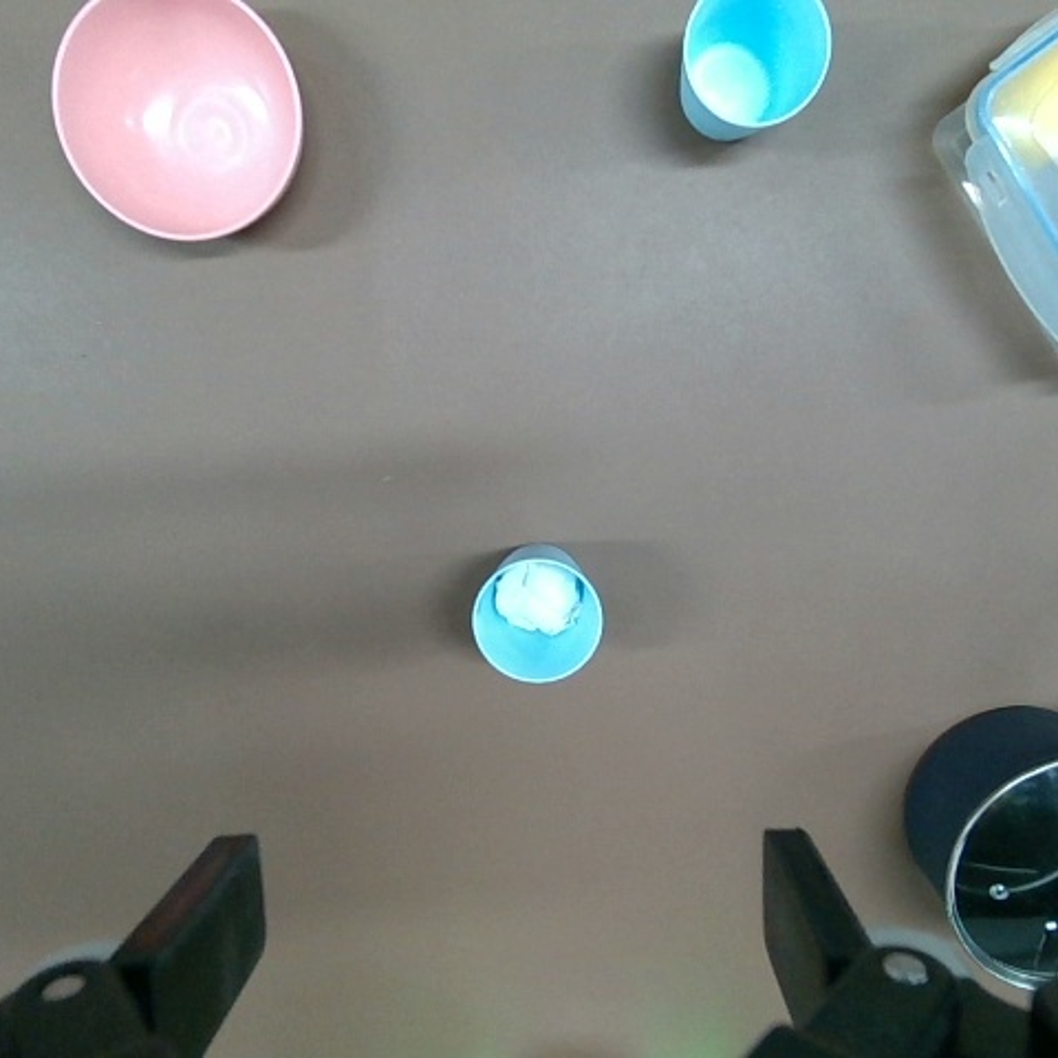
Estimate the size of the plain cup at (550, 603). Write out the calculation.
Physical size ≈ 8.5 cm
Opposite edges: (499, 668), (579, 569)
Size in pixels = sqrt((579 - 499)^2 + (668 - 569)^2) = 127 px
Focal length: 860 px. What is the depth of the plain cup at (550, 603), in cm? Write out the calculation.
Depth = focal length * physical size / size in pixels = 860 * 8.5 / 127 = 57.6 cm
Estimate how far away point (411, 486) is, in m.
0.56
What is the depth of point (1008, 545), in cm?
57.7
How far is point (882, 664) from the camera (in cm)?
59.5
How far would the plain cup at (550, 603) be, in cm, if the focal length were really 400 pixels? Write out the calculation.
Depth = focal length * physical size / size in pixels = 400 * 8.5 / 127 = 26.8 cm
